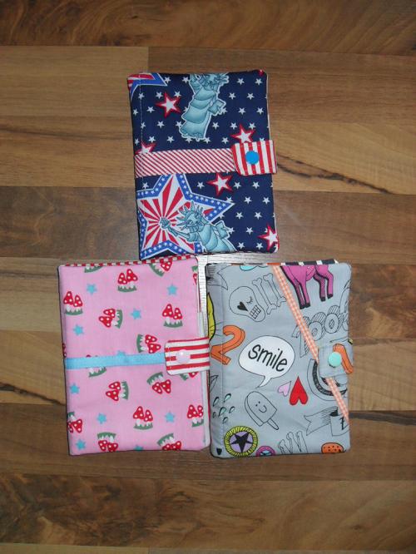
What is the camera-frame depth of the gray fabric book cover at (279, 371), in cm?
49.5
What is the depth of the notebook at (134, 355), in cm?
49.5
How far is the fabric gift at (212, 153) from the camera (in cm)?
49.5
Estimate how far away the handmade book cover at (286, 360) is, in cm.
49.5
